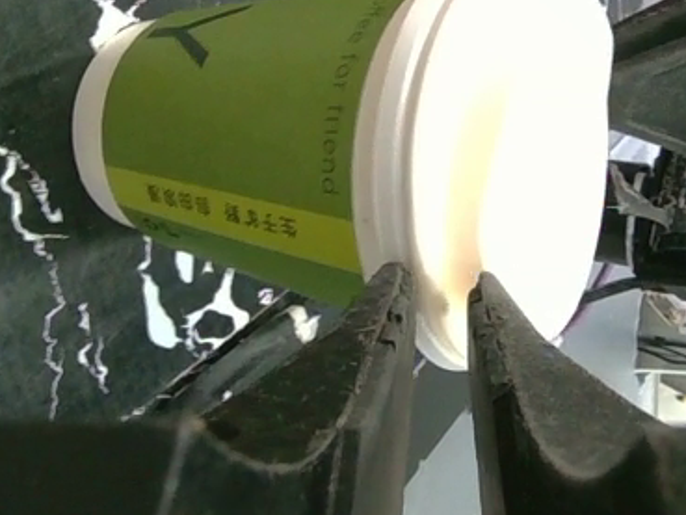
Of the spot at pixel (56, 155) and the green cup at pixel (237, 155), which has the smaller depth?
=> the green cup at pixel (237, 155)
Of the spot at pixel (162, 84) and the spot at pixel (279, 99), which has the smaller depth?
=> the spot at pixel (279, 99)
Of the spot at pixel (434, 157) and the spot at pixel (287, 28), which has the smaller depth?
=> the spot at pixel (434, 157)
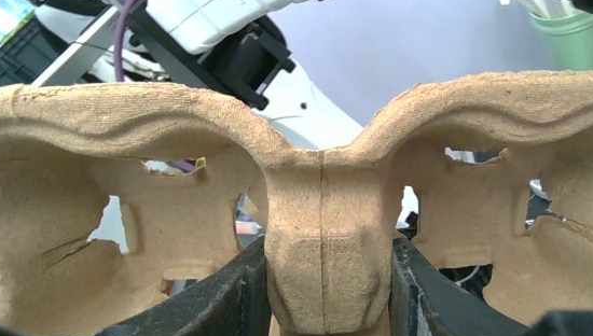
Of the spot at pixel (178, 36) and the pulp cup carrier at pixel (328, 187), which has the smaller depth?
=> the pulp cup carrier at pixel (328, 187)
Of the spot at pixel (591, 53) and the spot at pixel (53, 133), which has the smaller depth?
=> the spot at pixel (53, 133)
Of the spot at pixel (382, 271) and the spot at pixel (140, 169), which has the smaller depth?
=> the spot at pixel (382, 271)
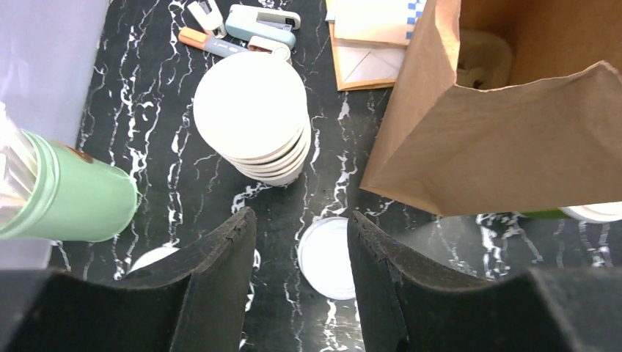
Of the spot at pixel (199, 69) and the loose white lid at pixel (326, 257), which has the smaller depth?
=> the loose white lid at pixel (326, 257)
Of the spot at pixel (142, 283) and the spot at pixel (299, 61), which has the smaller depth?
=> the spot at pixel (142, 283)
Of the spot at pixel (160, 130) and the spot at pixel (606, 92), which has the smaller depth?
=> the spot at pixel (606, 92)
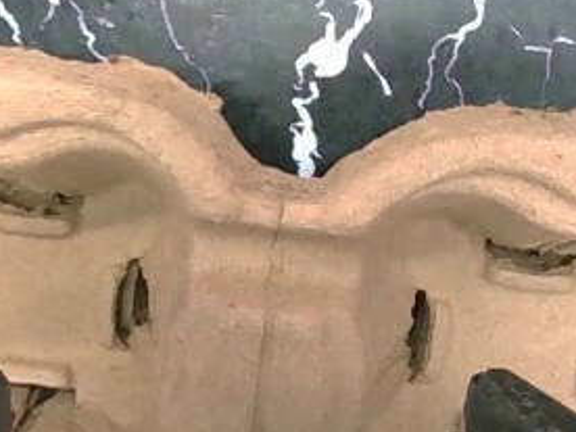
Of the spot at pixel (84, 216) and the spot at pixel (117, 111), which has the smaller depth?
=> the spot at pixel (117, 111)
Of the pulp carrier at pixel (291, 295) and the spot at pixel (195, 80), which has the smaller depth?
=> the pulp carrier at pixel (291, 295)
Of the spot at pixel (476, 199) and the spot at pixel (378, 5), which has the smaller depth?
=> the spot at pixel (476, 199)
